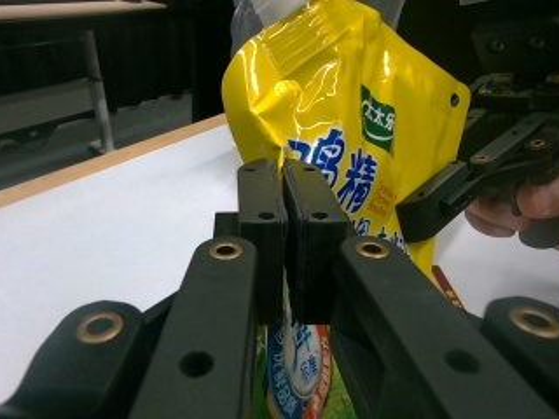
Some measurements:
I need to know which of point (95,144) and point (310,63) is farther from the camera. point (95,144)
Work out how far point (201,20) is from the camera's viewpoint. about 134.6 centimetres
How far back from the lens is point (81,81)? about 162.5 centimetres
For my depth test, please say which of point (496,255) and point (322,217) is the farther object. point (496,255)
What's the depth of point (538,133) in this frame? about 18.7 centimetres
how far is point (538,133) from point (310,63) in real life about 12.3 centimetres
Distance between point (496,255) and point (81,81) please about 176.3 centimetres
